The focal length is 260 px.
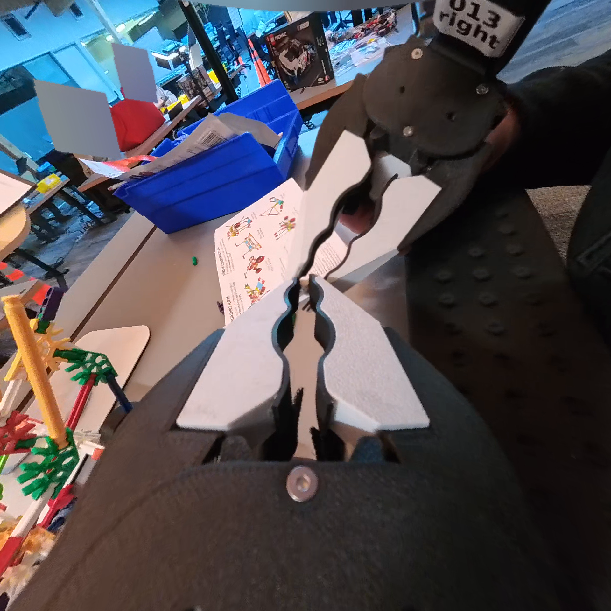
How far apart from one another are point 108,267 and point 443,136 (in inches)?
24.68

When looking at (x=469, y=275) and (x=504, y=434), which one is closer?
(x=504, y=434)

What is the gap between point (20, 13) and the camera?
445.0cm

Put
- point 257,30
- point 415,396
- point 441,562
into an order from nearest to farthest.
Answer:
point 441,562
point 415,396
point 257,30

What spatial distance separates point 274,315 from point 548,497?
14.2 cm

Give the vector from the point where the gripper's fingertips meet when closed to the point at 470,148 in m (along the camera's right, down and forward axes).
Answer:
(0.087, -0.068, -0.015)

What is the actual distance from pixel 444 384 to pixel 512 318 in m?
0.12

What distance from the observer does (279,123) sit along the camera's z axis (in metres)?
0.48

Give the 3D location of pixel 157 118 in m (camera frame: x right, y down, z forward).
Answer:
(-1.251, -1.582, 2.169)

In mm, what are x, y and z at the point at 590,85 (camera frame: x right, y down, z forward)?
(218, -169, 196)

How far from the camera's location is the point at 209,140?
0.34 metres

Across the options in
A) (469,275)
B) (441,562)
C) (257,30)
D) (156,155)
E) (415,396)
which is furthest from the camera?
(257,30)

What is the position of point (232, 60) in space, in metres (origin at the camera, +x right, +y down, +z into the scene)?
(-1.344, -4.527, 4.739)

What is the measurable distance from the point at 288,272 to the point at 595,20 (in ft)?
10.78

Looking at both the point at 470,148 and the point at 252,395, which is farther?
the point at 470,148

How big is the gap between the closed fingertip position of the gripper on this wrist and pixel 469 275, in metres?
0.12

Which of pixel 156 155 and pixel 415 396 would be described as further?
pixel 156 155

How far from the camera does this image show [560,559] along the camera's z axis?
10.1 cm

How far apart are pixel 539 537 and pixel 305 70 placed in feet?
6.17

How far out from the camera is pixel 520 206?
0.20 m

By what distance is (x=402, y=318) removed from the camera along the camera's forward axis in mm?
209

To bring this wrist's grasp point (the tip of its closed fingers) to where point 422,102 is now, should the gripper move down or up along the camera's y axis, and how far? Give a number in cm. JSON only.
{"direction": "up", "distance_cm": 9.5}

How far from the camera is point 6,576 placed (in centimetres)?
14.2

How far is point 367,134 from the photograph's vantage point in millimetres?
150

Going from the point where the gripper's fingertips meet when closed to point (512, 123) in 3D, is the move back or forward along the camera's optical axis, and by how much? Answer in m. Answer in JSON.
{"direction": "forward", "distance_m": 0.050}

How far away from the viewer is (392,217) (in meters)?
0.14

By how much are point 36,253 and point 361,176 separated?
6.30m
